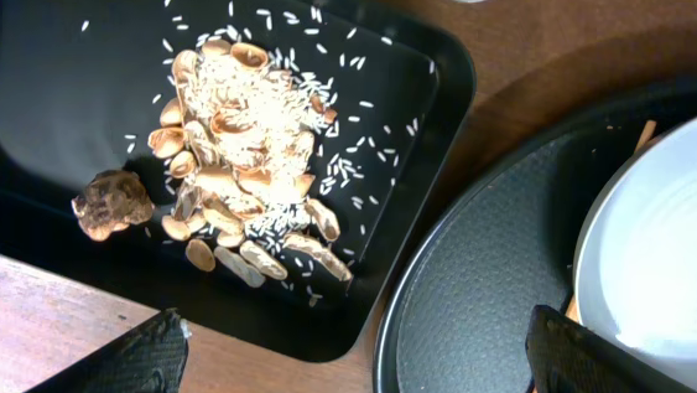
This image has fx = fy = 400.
### Estimate depth: the surface at x=445, y=155. No need to be exact.
roughly 20cm

### Need the closer of the flat black tray at x=36, y=75 and the surface at x=407, y=16 to the camera.
the surface at x=407, y=16

### Can you measure the flat black tray at x=36, y=75 to the surface at x=459, y=86? No need to be exact.
roughly 23cm

### What is the depth value of the surface at x=57, y=294? No need to be exact.
roughly 28cm

